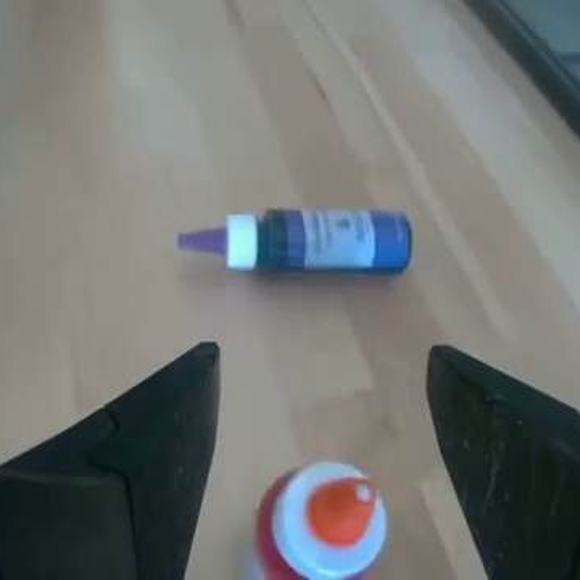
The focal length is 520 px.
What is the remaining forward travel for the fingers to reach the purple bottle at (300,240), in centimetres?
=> Still 15.7 centimetres.
